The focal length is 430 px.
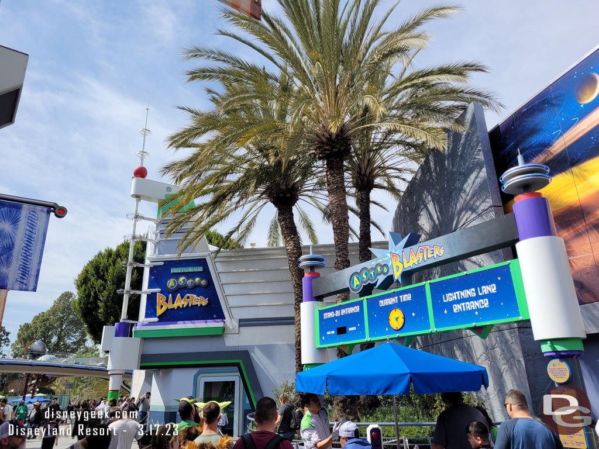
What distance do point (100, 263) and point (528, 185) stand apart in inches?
1222

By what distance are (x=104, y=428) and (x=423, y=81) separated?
38.1 feet

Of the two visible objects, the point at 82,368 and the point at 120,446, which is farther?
the point at 82,368

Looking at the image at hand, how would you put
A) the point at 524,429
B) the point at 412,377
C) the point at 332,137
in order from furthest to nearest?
1. the point at 332,137
2. the point at 412,377
3. the point at 524,429

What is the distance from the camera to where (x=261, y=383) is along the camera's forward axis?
17.4 m

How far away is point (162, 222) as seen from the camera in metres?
20.6

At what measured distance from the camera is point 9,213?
639 centimetres

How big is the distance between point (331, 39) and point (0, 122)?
8414mm

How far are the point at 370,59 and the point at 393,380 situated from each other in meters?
9.18

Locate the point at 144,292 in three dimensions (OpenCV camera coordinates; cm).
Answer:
(-692, 305, 1944)

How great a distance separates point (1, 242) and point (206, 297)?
1306 centimetres

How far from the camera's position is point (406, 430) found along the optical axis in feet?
31.7

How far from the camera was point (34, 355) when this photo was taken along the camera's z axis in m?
37.3

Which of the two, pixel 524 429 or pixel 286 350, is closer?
pixel 524 429

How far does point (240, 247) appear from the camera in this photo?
21375 mm

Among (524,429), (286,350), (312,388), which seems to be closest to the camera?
(524,429)

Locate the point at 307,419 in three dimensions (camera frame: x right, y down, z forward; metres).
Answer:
(0.11, 2.68, 5.98)

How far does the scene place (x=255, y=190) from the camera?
16.0 meters

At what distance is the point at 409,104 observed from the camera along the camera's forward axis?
41.4 feet

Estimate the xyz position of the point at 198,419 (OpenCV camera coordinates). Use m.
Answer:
(-1.32, 2.56, 5.70)

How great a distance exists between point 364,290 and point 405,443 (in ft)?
12.4

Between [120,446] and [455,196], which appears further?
[455,196]

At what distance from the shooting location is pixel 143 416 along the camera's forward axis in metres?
16.6
